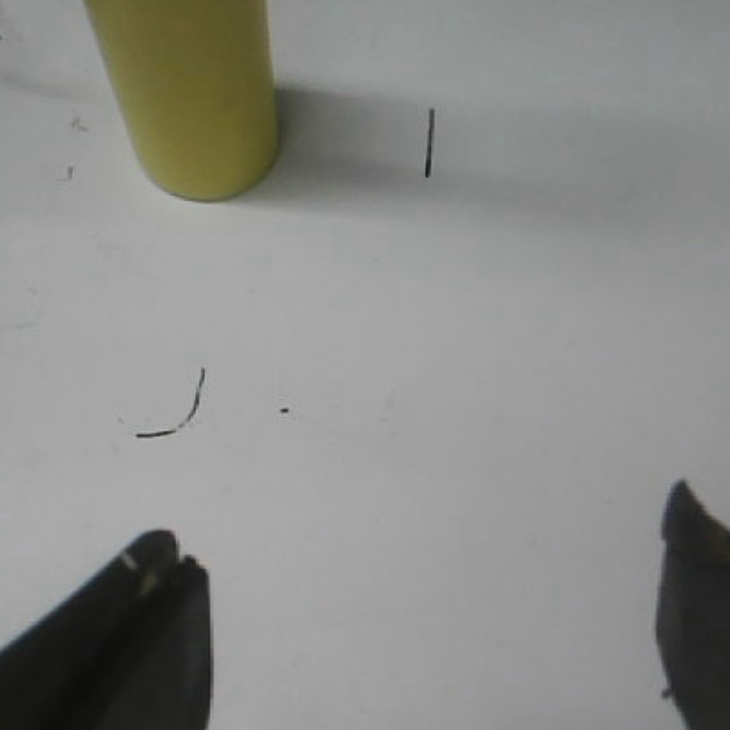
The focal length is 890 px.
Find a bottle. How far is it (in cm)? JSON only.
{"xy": [176, 8], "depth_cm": 28.9}
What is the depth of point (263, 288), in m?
0.375
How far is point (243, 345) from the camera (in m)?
0.364
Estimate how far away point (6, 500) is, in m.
0.331
